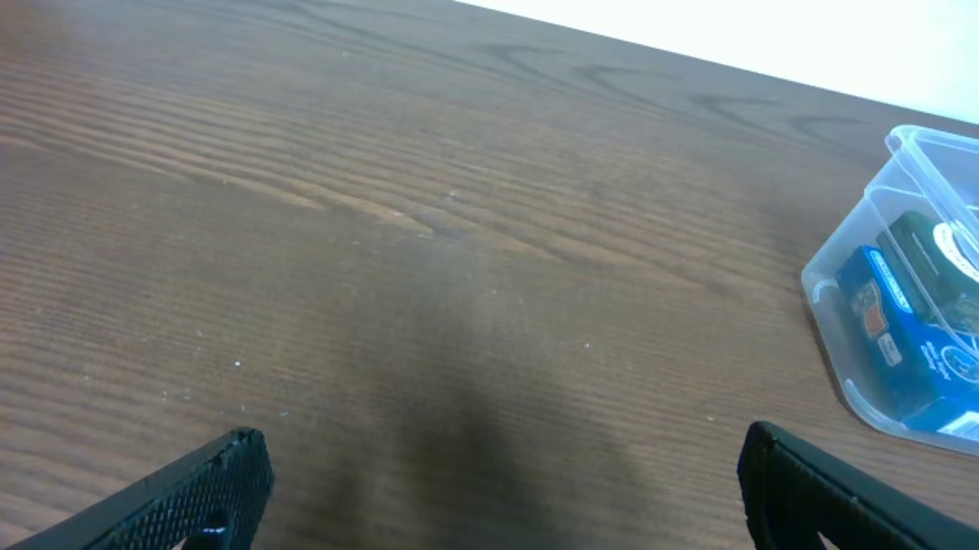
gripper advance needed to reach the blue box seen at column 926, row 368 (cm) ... 10.3
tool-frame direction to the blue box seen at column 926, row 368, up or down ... down
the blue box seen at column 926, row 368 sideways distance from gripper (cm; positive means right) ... +18.8
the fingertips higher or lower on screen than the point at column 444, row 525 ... higher
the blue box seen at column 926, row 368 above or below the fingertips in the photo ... above
